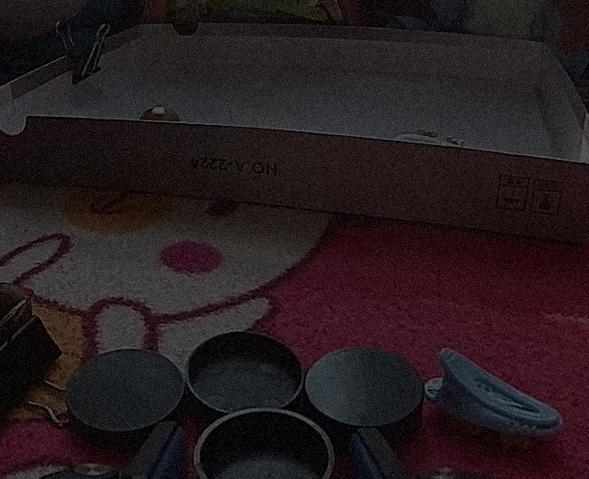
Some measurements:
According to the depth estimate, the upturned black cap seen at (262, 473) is 6 inches from the camera.
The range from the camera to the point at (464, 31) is 18 inches.
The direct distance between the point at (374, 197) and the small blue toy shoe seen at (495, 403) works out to 5 inches.
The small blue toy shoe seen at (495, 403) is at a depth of 7 inches.
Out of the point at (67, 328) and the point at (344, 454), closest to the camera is the point at (344, 454).
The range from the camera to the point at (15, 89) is 14 inches.
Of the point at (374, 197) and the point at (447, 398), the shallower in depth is the point at (447, 398).
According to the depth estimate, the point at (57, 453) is 7 inches from the camera.
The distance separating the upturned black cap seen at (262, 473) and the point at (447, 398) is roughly 2 inches.
